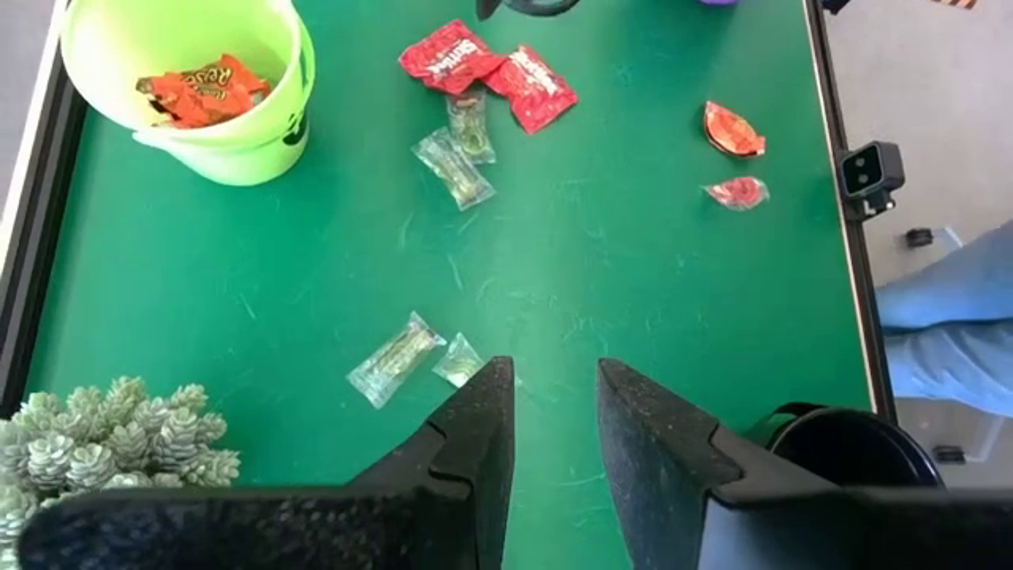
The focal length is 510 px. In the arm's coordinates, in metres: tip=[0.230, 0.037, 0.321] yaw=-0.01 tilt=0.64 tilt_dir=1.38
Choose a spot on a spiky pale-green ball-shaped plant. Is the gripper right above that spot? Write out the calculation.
Spiky pale-green ball-shaped plant: pixel (121, 440)
Where the gripper would land: (473, 421)
Error right in the picture ~ -0.198 m
Error up in the picture ~ -0.015 m
Picture right, in the arm's axes = (cos(yaw), sin(yaw)) = (cos(-0.01), sin(-0.01)) = (1.000, -0.010)
Picture up, in the arm's axes = (-sin(yaw), cos(yaw)) = (0.010, 1.000)
Move = error right * picture right + error up * picture up = -0.198 * (1.000, -0.010) + (-0.015) * (0.010, 1.000) = (-0.198, -0.013) m
New position = tip + move = (0.230, 0.037) + (-0.198, -0.013) = (0.032, 0.024) m
Distance to move = sqrt((-0.198)**2 + (-0.013)**2) = 0.198 m
Lined up (within 0.02 m)? 0.198 >= 0.02, so no
